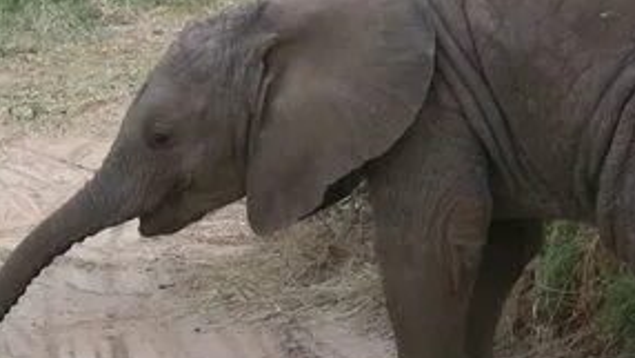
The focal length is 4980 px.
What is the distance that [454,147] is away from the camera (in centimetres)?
1569

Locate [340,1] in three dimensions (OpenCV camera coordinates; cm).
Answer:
(7, -57, 1600)

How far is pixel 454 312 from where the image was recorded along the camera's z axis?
1585 cm

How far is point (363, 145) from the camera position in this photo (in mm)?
15633

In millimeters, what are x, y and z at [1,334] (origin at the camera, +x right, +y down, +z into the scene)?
(-1398, 687, 22001)

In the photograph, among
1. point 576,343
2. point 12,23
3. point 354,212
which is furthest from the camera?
point 12,23

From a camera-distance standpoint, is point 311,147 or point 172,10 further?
point 172,10

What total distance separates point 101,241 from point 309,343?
3.79 m

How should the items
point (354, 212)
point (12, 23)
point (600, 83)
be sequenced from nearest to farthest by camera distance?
point (600, 83) → point (354, 212) → point (12, 23)

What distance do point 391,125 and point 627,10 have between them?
901 millimetres

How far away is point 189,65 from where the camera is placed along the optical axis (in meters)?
16.4

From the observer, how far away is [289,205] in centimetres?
1608

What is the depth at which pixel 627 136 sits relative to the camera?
15.2 m

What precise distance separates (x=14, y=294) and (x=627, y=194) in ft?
7.19

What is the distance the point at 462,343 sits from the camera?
16.4 m

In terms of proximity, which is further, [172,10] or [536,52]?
[172,10]

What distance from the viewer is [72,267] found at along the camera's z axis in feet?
78.7

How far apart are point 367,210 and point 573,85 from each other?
7.66 meters

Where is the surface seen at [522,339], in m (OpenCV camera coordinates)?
(0.83, 0.65, 20.16)

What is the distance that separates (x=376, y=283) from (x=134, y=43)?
1295 cm

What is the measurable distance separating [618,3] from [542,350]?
15.5ft

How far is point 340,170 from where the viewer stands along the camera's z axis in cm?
1576
